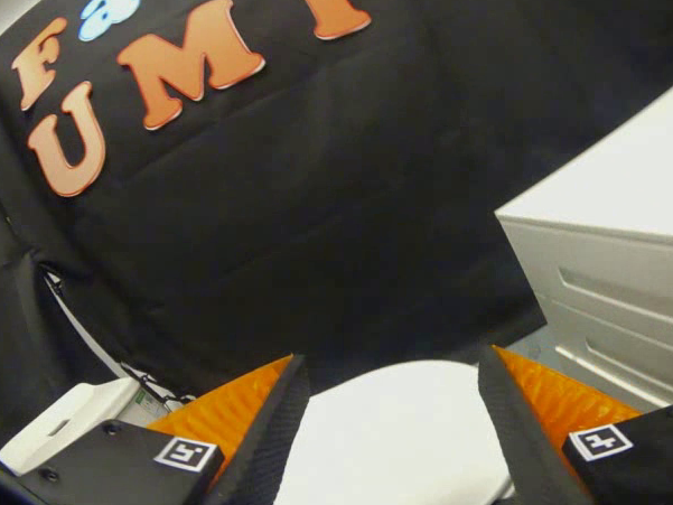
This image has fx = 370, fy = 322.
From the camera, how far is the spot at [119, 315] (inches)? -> 46.2
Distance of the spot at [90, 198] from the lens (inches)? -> 38.5
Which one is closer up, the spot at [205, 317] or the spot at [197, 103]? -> spot at [197, 103]
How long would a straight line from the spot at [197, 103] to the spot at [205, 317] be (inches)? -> 29.6
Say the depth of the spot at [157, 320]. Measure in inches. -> 45.7
